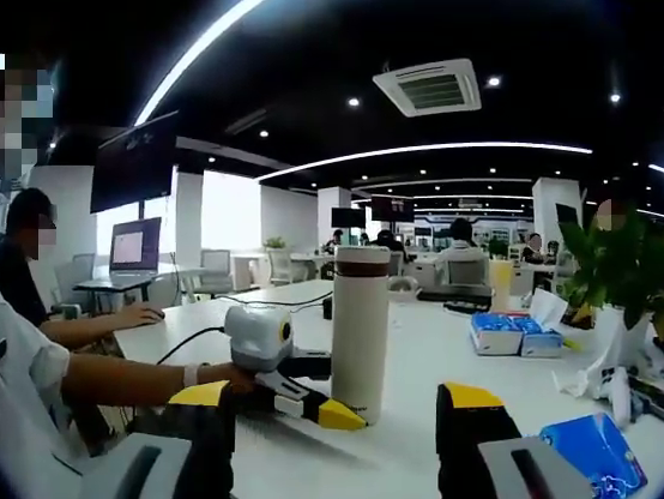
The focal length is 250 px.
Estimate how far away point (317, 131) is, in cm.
391.3
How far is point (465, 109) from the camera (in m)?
2.238
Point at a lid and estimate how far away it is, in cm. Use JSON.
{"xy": [360, 259], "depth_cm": 24.9}
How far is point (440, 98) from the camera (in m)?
2.150
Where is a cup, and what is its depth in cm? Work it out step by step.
Location: (360, 335)
Endpoints: (332, 334), (388, 336)
Apparent size = sqrt((388 - 332)**2 + (336 - 334)**2) = 56 px
Physical size ~ 6.1 cm
Distance from the camera = focal length * physical size / apparent size = 250 * 6.1 / 56 = 27.2 cm
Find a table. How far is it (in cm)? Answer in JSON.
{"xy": [415, 474], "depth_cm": 19.0}
